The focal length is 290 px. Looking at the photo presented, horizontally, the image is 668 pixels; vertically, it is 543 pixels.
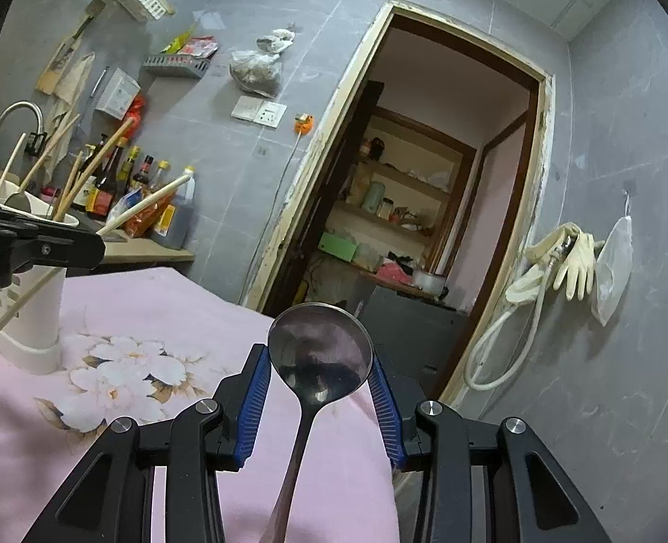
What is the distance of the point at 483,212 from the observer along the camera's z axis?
160.9cm

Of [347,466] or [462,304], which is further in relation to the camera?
[462,304]

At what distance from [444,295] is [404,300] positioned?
670 mm

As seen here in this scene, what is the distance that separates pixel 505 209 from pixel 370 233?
3.467ft

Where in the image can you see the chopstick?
(43,281)

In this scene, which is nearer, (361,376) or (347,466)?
(361,376)

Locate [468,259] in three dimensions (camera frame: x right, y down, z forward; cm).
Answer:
(79.9, -7.0, 160.6)

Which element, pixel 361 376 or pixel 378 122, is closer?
pixel 361 376

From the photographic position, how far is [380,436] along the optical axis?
11.68 inches

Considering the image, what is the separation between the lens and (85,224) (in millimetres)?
586

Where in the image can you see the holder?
(33,320)

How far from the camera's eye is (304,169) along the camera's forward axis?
838 mm

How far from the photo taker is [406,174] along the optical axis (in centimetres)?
208.2

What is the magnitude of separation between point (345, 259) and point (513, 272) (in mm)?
1292

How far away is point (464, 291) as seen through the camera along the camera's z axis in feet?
4.932

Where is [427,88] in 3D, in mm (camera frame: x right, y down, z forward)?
(715, -1351, 1780)

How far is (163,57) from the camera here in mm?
715

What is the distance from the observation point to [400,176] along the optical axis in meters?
2.110

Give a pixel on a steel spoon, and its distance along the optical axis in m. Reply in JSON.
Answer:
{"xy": [320, 351], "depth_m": 0.111}

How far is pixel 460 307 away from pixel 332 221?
3.707ft
